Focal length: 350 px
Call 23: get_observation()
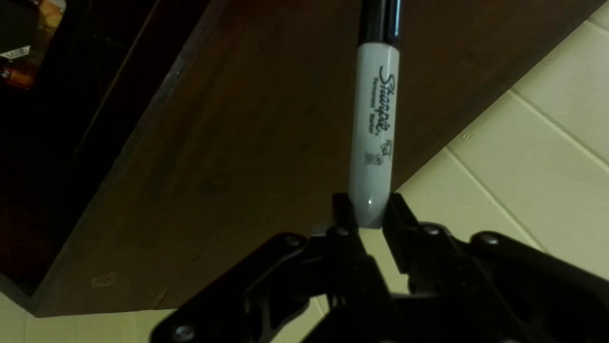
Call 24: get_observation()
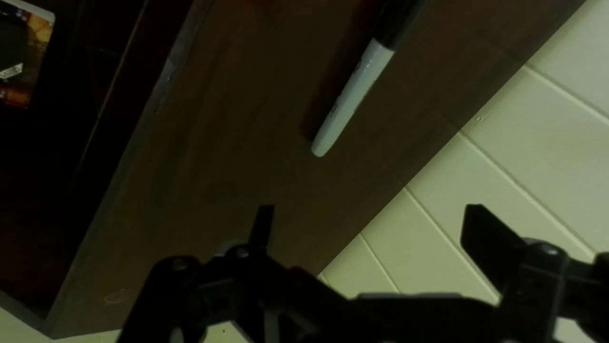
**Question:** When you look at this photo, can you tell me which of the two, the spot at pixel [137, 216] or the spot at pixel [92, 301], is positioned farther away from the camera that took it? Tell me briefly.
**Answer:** The spot at pixel [92, 301].

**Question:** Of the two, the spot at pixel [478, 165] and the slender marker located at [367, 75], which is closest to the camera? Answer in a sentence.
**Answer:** Pretty sure it's the slender marker located at [367, 75].

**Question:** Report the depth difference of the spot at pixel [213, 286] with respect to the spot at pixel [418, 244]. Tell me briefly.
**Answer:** Around -266 mm, I think.

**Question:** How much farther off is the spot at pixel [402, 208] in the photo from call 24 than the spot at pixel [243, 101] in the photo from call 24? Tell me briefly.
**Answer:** Approximately 195 mm.

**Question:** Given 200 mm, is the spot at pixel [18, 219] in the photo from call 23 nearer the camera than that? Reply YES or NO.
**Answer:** NO

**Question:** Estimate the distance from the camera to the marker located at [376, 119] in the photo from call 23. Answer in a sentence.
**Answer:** It's roughly 155 mm from the lens.

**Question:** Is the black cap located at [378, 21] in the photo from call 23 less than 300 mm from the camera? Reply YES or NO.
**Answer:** YES

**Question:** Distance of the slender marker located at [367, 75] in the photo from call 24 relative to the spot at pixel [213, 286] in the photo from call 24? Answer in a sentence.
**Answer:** The distance is about 151 mm.

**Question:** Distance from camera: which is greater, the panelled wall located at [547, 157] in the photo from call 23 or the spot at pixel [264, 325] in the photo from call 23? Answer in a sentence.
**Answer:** The panelled wall located at [547, 157] in the photo from call 23, it's more distant.

